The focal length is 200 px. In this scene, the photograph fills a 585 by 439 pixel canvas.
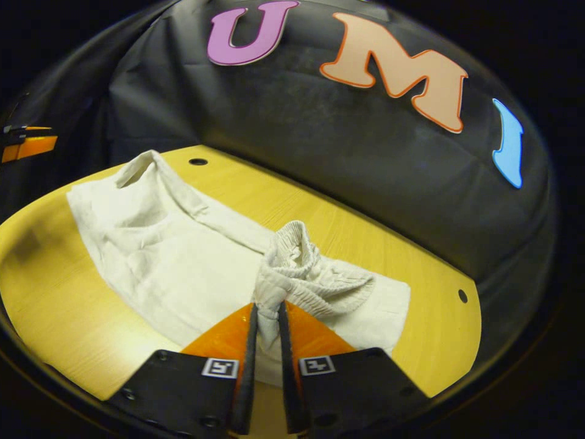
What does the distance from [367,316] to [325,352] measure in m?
0.179

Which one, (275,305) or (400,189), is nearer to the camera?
(275,305)

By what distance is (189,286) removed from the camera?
0.202m

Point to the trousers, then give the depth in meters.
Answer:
[161,250], 0.226 meters

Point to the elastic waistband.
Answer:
[301, 262]

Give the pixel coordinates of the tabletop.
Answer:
[45,305]

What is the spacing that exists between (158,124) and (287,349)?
2.446 ft

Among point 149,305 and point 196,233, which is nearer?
point 149,305

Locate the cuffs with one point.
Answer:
(137, 174)

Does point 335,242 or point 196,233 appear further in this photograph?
point 335,242

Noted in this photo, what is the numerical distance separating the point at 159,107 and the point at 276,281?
0.700 metres

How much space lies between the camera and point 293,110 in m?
0.401

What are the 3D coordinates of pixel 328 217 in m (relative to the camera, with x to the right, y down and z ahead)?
(0.085, -0.004, 0.460)

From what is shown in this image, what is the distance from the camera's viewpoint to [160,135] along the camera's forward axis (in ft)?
1.652

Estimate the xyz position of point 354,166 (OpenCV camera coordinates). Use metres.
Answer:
(0.157, -0.148, 0.456)

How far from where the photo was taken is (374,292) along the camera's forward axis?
0.795ft

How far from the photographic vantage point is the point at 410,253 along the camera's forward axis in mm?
450

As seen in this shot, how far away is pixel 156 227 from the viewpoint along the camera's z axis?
0.829 feet

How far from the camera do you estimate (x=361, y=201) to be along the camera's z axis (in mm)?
510

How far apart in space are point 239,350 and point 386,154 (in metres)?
0.482

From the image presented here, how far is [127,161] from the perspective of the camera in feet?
1.741
